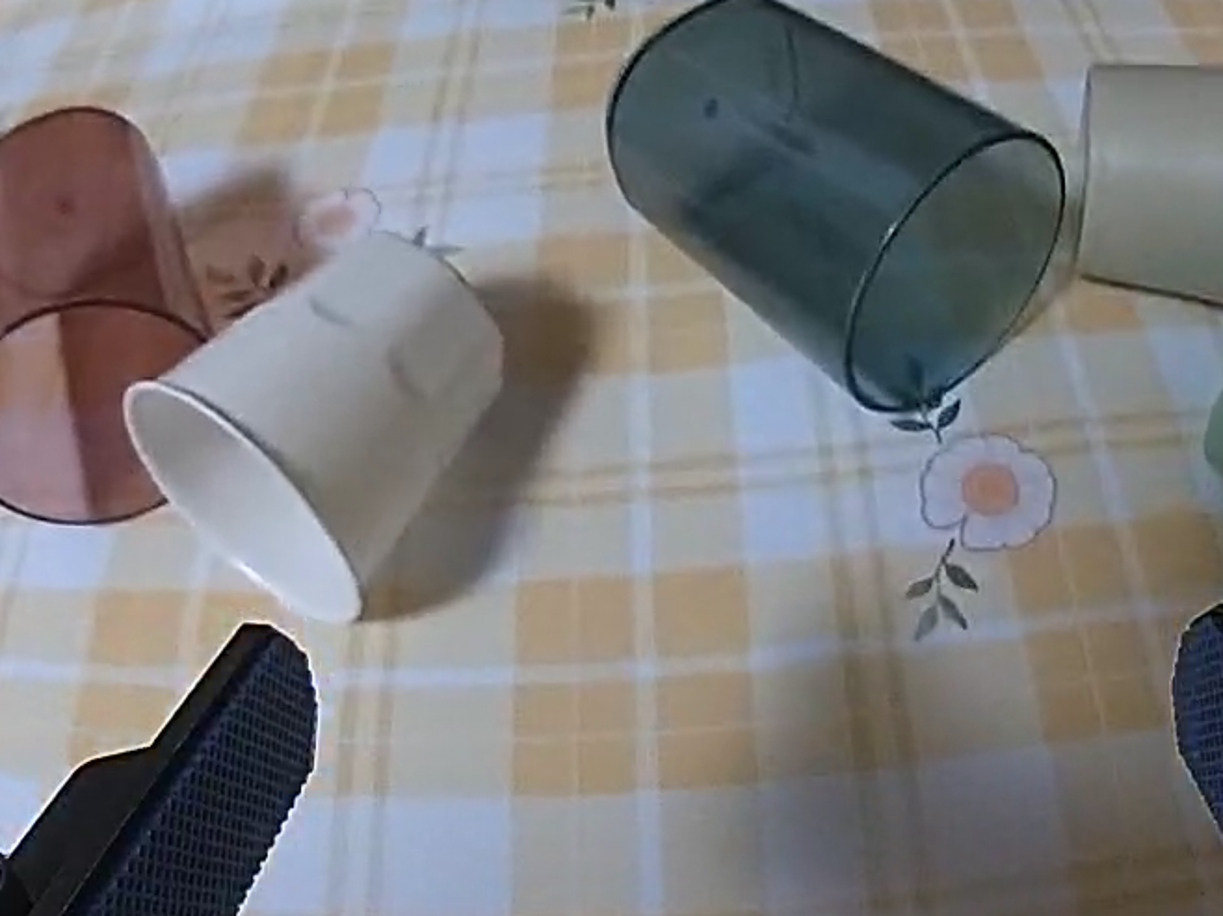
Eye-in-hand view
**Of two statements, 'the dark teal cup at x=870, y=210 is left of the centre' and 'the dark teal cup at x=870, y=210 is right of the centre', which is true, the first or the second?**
the second

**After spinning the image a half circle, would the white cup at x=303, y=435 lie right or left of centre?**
right

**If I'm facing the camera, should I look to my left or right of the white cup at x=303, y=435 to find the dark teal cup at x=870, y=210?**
left

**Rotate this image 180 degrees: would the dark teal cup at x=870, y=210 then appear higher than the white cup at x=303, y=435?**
no

